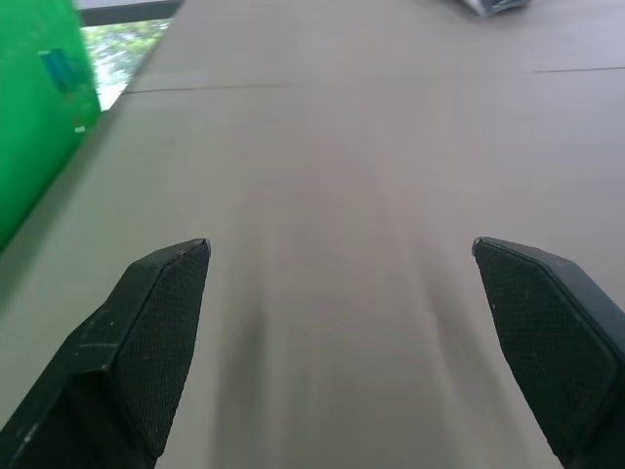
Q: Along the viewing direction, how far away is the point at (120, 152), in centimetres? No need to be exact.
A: 25 cm from the camera.
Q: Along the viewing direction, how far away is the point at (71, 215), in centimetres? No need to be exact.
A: 21 cm from the camera.
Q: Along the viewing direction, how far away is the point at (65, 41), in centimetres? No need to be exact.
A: 25 cm from the camera.
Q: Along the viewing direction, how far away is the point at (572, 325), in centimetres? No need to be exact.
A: 6 cm from the camera.
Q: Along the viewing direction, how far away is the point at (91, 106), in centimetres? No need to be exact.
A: 28 cm from the camera.
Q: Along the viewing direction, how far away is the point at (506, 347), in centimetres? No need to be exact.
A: 9 cm from the camera.
